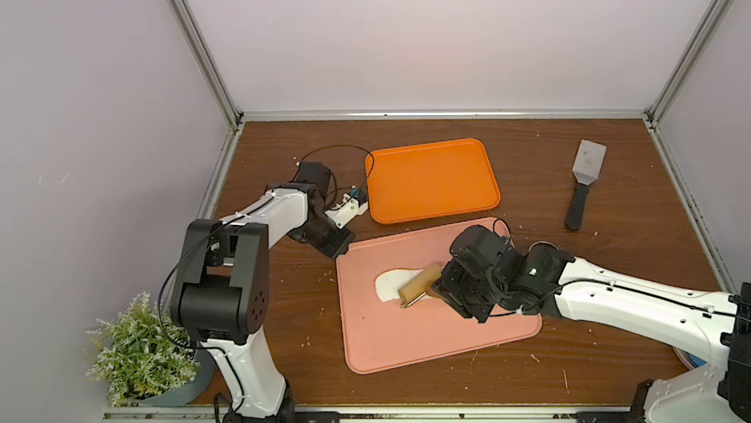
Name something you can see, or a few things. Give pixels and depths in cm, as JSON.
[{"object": "black handled metal spatula", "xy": [587, 164], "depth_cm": 112.4}, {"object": "small green potted plant", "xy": [145, 355], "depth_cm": 66.9}, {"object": "orange plastic tray", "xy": [435, 181], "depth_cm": 112.9}]
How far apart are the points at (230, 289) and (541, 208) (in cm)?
73.8
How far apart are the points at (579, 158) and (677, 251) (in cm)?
30.2
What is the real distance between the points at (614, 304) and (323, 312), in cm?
58.3
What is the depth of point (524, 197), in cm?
106.1
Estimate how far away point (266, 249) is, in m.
0.531
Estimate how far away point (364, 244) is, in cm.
97.7
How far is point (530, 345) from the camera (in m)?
0.847
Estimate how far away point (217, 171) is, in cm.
119.0
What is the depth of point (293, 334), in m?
0.867
